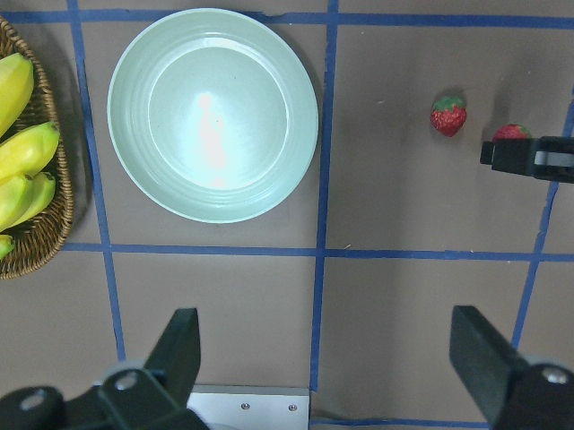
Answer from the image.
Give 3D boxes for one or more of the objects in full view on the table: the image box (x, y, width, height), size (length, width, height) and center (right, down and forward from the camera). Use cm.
light green plate: [108, 9, 210, 214]; [19.1, 19.1, 2.5]; [-6.9, -8.9, 40.7] cm

